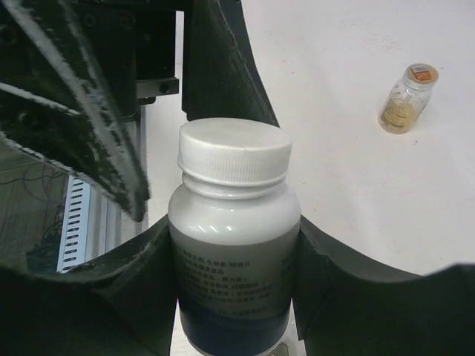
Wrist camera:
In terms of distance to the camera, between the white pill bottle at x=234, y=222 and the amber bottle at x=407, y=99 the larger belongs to the amber bottle.
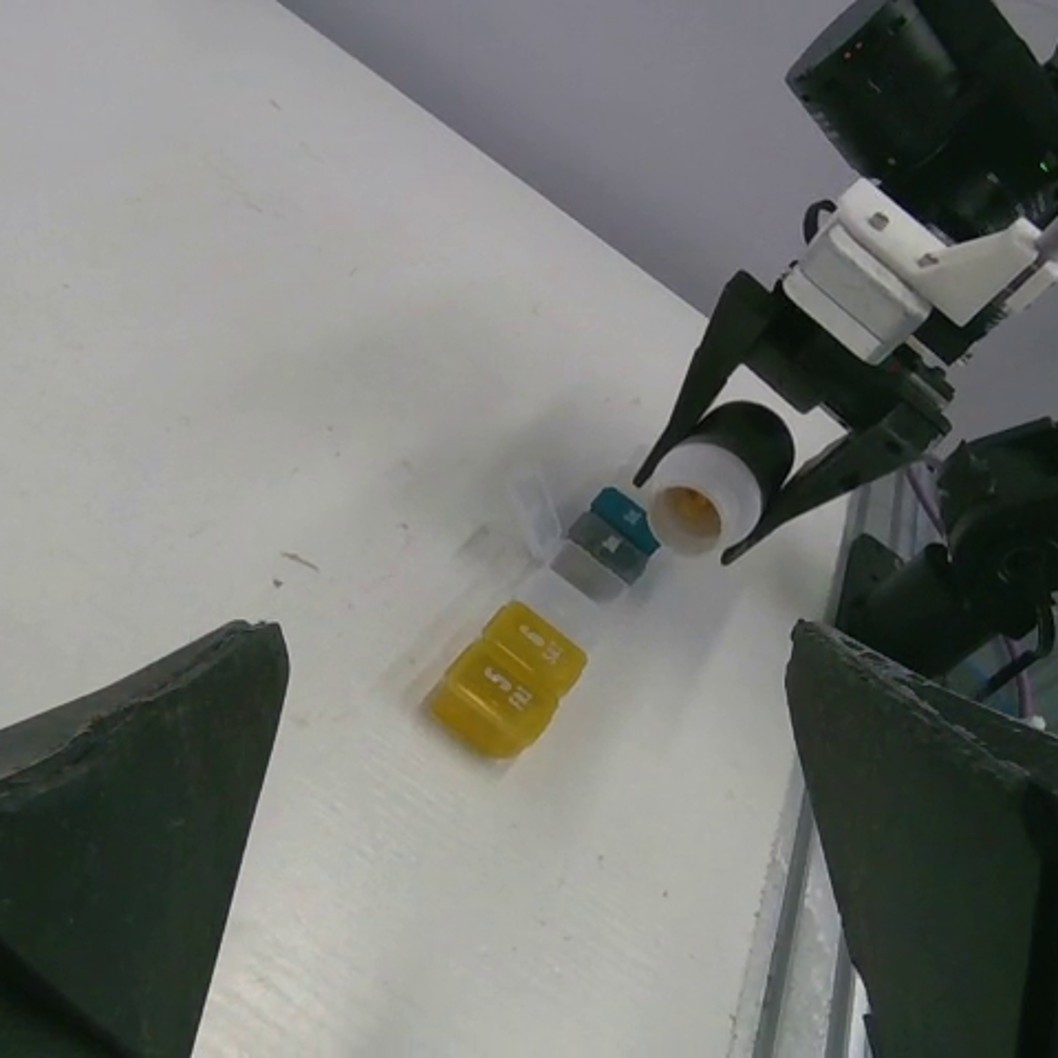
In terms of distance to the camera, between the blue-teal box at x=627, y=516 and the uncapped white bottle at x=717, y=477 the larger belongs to the blue-teal box.
